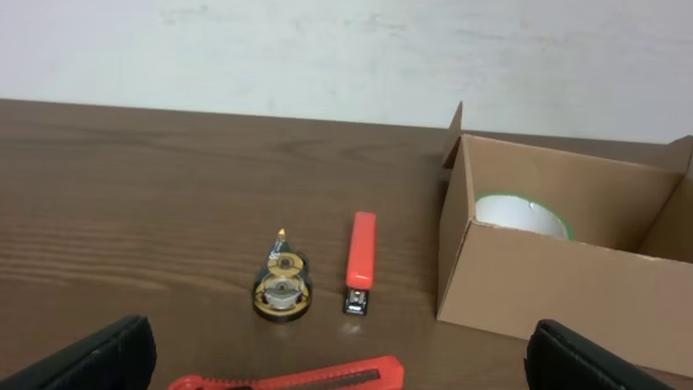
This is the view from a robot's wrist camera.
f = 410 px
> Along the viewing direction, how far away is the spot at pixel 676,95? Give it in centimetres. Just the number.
60.7
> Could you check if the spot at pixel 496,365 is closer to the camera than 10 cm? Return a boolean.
False
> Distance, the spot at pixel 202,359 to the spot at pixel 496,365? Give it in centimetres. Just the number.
20.3
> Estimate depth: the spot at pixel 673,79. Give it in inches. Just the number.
23.4
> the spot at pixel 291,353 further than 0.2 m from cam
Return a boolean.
True
